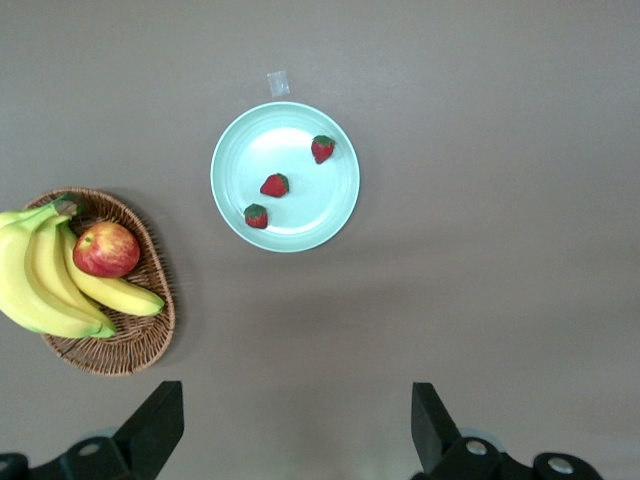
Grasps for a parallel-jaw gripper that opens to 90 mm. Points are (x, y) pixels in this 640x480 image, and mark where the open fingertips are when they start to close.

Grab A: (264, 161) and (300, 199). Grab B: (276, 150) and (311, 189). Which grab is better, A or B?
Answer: A

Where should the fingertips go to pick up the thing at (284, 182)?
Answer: [[262, 174], [291, 198]]

